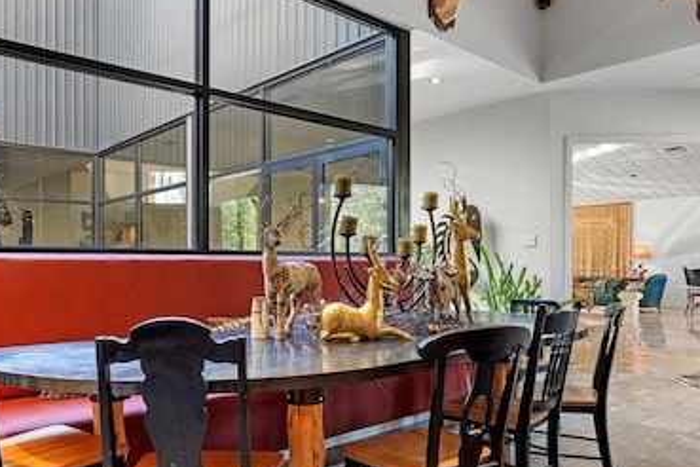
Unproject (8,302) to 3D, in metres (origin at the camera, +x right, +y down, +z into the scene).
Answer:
(-1.45, 0.30, 2.37)

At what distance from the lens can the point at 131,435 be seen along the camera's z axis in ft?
6.91

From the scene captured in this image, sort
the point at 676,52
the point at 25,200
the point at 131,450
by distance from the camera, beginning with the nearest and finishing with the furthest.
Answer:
the point at 131,450 → the point at 25,200 → the point at 676,52

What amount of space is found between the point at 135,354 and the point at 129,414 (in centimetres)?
105

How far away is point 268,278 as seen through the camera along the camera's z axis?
2.17 metres

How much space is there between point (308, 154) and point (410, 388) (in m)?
1.97

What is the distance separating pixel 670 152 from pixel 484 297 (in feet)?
18.4

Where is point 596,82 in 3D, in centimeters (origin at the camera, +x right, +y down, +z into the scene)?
(253, -152, 613)

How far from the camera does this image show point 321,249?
4.46 metres

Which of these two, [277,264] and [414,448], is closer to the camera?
[414,448]

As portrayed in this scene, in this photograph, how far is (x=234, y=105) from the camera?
3676mm

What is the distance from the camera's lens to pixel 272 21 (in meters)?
4.08

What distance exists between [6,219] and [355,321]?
6.27ft

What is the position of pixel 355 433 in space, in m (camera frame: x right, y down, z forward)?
(0.03, 1.15, 3.16)

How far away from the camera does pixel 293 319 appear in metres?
2.25

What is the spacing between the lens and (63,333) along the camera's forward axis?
2.47 meters

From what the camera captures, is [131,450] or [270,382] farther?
[131,450]

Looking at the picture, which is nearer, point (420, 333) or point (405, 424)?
point (420, 333)

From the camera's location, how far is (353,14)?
4.30 metres

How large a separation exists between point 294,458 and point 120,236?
6.55 ft

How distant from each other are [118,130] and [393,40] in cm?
223

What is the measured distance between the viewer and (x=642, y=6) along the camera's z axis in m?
5.44

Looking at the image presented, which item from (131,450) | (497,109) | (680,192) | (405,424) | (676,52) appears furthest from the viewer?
(680,192)
